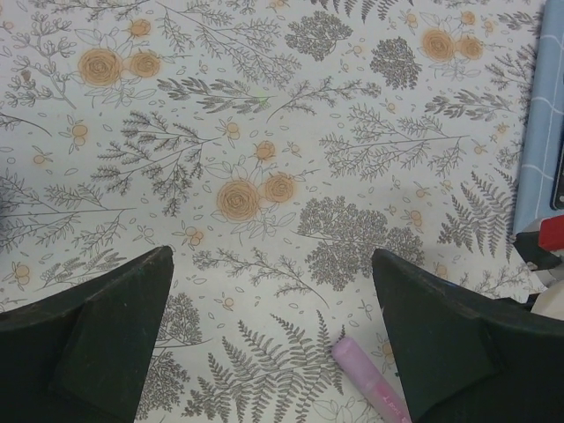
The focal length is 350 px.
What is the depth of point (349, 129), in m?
0.353
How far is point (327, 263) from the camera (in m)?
0.327
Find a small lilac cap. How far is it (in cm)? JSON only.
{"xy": [363, 374], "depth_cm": 29.8}
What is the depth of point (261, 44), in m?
0.353
